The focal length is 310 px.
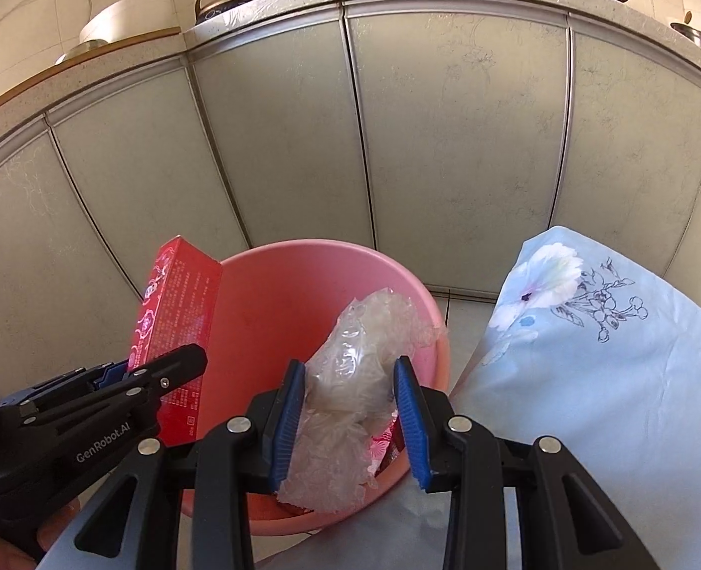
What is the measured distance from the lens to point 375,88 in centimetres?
48.2

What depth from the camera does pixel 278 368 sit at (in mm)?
324

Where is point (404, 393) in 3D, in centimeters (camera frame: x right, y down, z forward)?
(1.8, 3.6, 9.6)

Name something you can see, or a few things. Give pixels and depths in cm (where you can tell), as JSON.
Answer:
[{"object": "bucket", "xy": [273, 297], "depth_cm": 28.3}, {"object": "crumpled clear plastic bag", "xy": [351, 356]}, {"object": "light blue floral cloth", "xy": [598, 356], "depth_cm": 14.2}]

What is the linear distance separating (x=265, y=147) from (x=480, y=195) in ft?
1.572

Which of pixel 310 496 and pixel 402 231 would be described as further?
pixel 402 231

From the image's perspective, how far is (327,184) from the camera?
66.2 centimetres

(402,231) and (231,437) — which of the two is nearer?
(231,437)

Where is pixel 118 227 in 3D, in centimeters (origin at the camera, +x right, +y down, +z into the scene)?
(-43.9, -11.0, 45.6)

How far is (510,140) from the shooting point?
467mm

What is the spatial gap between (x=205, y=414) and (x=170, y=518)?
0.726 ft

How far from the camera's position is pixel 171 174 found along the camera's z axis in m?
0.561

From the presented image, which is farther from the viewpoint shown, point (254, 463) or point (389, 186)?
point (389, 186)

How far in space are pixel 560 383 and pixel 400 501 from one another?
11.0 cm

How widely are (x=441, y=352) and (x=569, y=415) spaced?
0.284ft

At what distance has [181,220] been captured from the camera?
615mm

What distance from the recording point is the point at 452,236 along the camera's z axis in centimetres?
65.9

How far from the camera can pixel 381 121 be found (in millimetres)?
527
